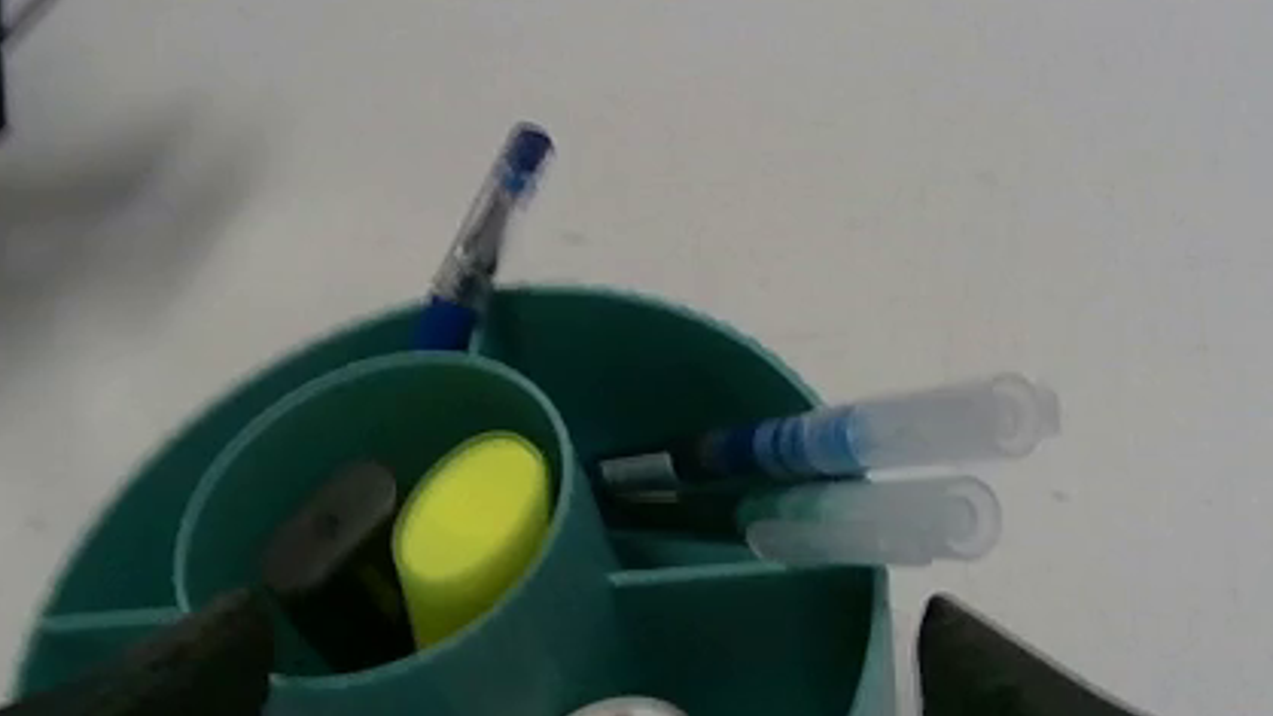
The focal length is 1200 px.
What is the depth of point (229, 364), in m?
0.40
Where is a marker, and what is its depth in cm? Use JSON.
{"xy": [982, 418], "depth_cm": 16.0}
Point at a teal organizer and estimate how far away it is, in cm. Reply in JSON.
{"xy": [772, 650], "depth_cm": 20.8}
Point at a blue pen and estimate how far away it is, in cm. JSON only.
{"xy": [461, 290], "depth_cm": 23.1}
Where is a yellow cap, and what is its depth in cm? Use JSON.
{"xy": [473, 519], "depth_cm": 15.8}
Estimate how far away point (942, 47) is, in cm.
42.9
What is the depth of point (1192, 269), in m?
0.34
